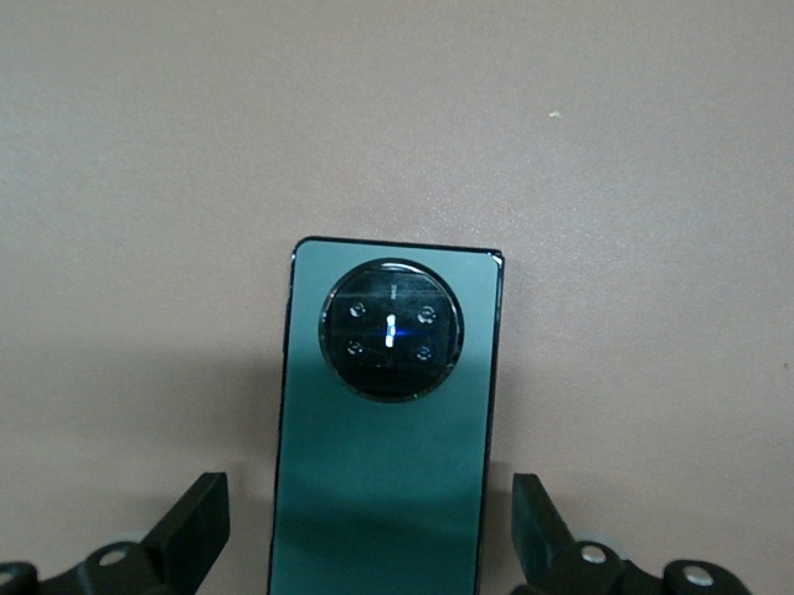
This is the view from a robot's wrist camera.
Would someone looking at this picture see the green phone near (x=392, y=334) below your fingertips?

No.

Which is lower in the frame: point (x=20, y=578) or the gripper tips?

In the frame, point (x=20, y=578) appears lower than the gripper tips.

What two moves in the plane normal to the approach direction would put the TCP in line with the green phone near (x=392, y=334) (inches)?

Move 0.3 in to the right and 2.1 in up.

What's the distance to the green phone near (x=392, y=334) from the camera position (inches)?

It's about 6.2 in away.

